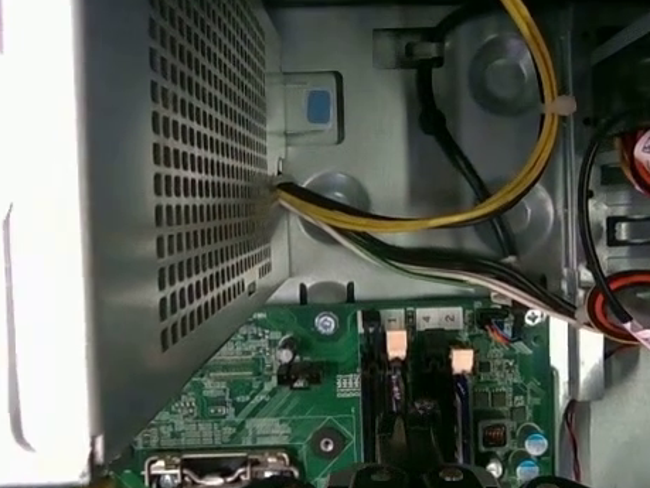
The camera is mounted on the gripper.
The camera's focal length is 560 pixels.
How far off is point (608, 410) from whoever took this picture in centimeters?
21.2 centimeters
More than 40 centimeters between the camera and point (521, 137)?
no
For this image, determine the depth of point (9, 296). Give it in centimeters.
5.8 centimeters
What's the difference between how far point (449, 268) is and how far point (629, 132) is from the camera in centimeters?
4.9 centimeters
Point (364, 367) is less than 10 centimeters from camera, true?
no
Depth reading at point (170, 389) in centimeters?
8.0 centimeters
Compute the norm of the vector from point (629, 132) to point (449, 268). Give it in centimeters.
7.4 centimeters
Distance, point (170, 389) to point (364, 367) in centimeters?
12.2 centimeters
